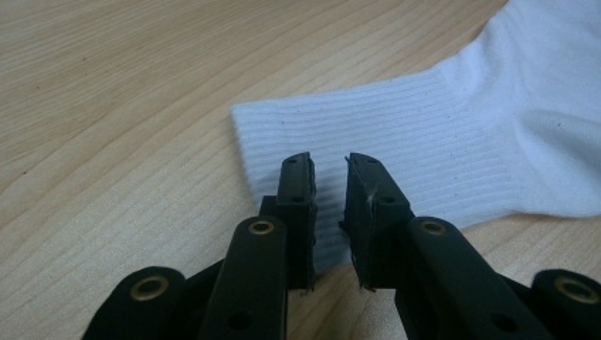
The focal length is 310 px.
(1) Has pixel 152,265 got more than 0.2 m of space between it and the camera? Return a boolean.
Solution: False
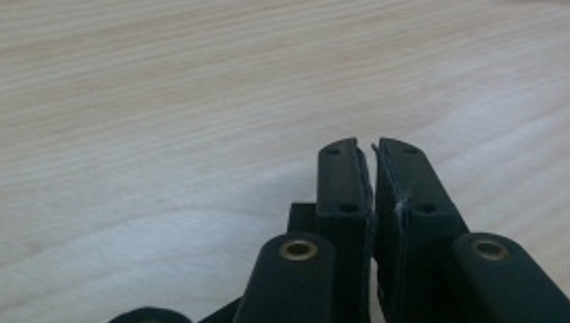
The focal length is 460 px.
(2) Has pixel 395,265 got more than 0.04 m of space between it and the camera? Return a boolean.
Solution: True
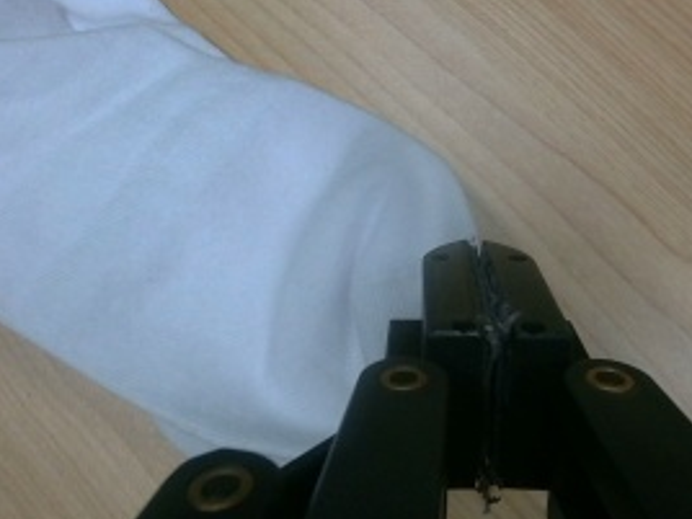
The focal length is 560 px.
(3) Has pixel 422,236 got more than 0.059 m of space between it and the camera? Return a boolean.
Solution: True
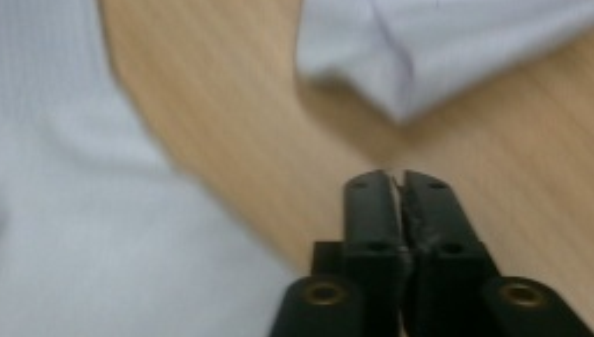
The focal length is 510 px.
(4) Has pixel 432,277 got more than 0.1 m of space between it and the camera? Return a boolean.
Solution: False
